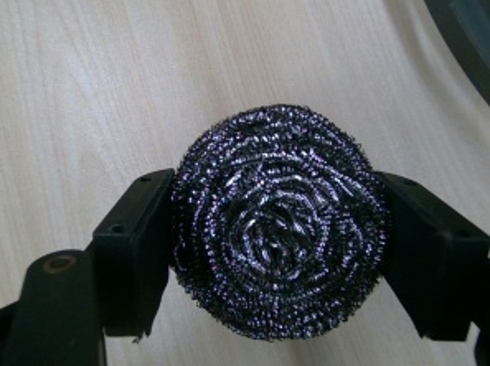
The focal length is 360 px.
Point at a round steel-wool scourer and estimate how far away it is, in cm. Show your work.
Location: (279, 213)
Endpoints: (280, 106), (280, 338)
Apparent size = 338 - 106 = 232 px
Physical size ≈ 5.3 cm
Depth = focal length × physical size / apparent size = 360 × 5.3 / 232 = 8.2 cm
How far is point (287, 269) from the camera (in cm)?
7.6
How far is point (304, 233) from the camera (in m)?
0.076
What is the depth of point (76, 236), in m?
0.162
